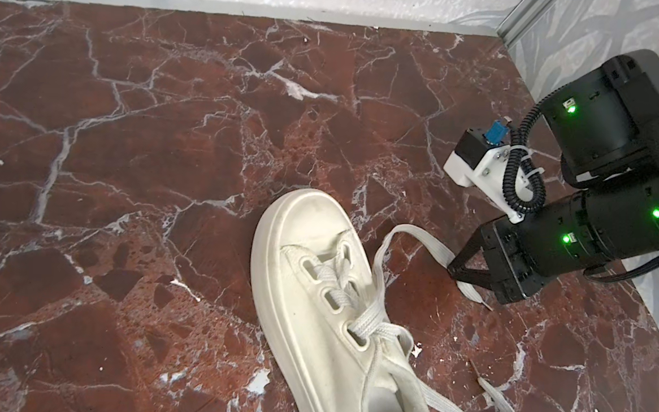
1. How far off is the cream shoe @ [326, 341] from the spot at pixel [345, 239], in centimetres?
I get 8.5 cm.
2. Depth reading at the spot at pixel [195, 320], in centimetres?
Its depth is about 29.6 cm.
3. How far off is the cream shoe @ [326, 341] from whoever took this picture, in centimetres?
It's 27.1 cm away.
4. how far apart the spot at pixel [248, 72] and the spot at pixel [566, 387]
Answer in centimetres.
~48.4 cm
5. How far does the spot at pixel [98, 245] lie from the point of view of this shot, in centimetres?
The spot at pixel [98, 245] sits about 29.1 cm away.
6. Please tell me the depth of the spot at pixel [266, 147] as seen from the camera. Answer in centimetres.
39.5 cm.
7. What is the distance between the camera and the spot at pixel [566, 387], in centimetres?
Roughly 42.3 cm.
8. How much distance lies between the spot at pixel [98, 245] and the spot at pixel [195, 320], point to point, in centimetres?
About 9.2 cm, straight-line.
